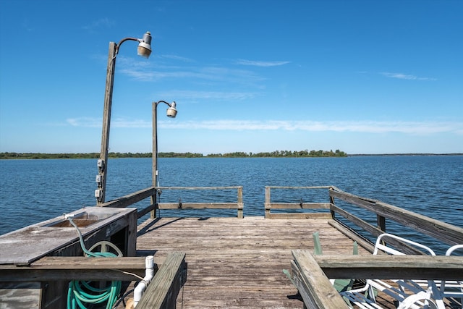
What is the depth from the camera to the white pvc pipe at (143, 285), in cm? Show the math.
Opposite edges: (153, 256), (134, 308)
Physical size parallel to the image plane: about 34.4 cm
Size in the image = sqrt((153 - 134)^2 + (308 - 256)^2) = 55 px
Focal length: about 250 px
Distance from the camera = focal length * physical size / size in the image = 250 * 34.4 / 55 = 156.4 cm
